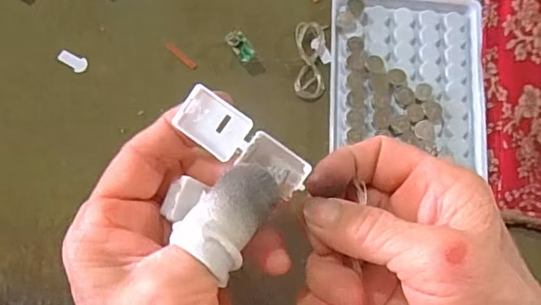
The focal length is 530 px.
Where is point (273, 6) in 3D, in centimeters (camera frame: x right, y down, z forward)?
(0.2, -9.0, 33.2)

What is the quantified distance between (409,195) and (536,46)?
0.16 m

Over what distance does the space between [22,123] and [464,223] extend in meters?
0.24

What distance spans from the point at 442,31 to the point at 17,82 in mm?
257

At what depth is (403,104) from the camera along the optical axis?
0.31 meters

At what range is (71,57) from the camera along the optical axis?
1.018 ft

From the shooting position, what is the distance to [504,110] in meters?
0.32

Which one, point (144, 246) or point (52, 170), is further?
point (52, 170)

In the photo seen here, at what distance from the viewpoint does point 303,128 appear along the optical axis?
12.36 inches

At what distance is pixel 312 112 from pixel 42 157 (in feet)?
0.52

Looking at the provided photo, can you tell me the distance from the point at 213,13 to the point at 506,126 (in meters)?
0.19

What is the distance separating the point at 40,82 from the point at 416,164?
0.712ft

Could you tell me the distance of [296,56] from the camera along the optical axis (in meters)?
0.32

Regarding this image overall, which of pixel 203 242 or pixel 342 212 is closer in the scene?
pixel 203 242

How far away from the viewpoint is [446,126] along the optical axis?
319 millimetres

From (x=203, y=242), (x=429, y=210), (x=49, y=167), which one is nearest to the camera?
(x=203, y=242)

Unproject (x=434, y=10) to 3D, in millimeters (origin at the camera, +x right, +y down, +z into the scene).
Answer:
(102, -88, 336)

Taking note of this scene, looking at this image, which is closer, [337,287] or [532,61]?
[337,287]

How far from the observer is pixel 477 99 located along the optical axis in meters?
0.32

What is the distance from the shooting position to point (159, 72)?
1.034 ft

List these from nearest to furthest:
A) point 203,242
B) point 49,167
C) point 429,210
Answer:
point 203,242 → point 429,210 → point 49,167

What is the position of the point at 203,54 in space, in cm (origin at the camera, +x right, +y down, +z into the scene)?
(-4.1, -5.9, 31.9)

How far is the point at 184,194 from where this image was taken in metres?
0.21
